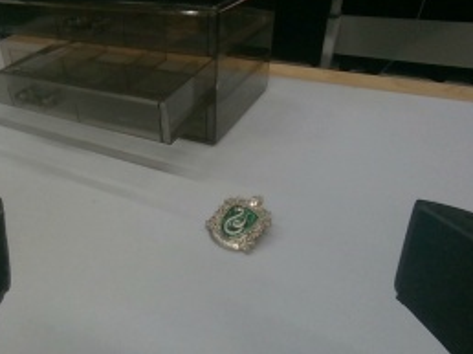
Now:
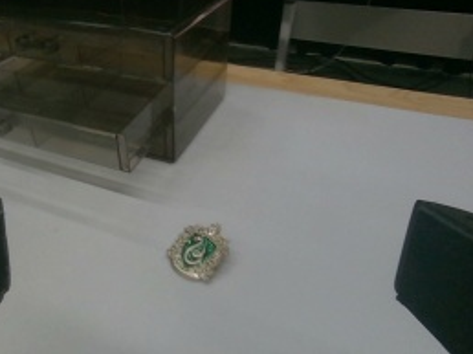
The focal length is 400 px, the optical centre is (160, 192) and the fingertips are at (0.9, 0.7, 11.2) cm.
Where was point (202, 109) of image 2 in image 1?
[245, 95]
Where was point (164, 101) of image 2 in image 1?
[207, 80]
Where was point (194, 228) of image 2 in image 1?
[235, 199]
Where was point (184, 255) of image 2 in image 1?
[224, 226]
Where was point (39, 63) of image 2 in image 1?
[86, 48]
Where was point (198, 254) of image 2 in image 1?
[239, 224]
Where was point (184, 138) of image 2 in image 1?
[225, 122]
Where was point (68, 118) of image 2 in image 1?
[111, 90]
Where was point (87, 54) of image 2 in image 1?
[132, 35]
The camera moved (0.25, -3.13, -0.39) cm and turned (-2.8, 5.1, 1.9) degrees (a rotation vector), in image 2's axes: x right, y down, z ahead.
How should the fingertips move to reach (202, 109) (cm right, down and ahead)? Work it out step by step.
Match in image 1: (245, 95)
Lens distortion: small
Without the rotation = (245, 95) rotated by (2.8, -5.1, -1.9) degrees = (206, 73)
Parallax in y = 73 - 109 = -36 px
Pixels from centre = 73 - 192 = -119 px
Depth = (focal length × move down - pixels from centre × move ahead) / parallax = (400 × (-3.13) - (-119) × (-0.39)) / (-36) = (-1252 - 46.41) / (-36) = -1298.41 / (-36) = 36.1 cm
Right of the camera = (x - centre x) × depth / focal length = (202 - 160) × 36.1 / 400 = 3.8 cm
Down from the camera = (y - centre y) × depth / focal length = (109 - 192) × 36.1 / 400 = -7.5 cm
Offset = (right, down, depth) - fingertips = (3.8, -7.5, 36.1) - (0.9, 0.7, 11.2) = (2.9, -8.2, 24.9) cm
Between the fingers? no
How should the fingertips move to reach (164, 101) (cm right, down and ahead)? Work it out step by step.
Match in image 1: (207, 80)
Lens distortion: small
Without the rotation = (207, 80) rotated by (2.8, -5.1, -1.9) degrees = (168, 58)
Parallax in y = 58 - 101 = -43 px
Pixels from centre = 58 - 192 = -134 px
Depth = (focal length × move down - pixels from centre × move ahead) / parallax = (400 × (-3.13) - (-134) × (-0.39)) / (-43) = (-1252 - 52.26) / (-43) = -1304.26 / (-43) = 30.3 cm
Right of the camera = (x - centre x) × depth / focal length = (164 - 160) × 30.3 / 400 = 0.3 cm
Down from the camera = (y - centre y) × depth / focal length = (101 - 192) × 30.3 / 400 = -6.9 cm
Offset = (right, down, depth) - fingertips = (0.3, -6.9, 30.3) - (0.9, 0.7, 11.2) = (-0.6, -7.6, 19.1) cm
Between the fingers? no
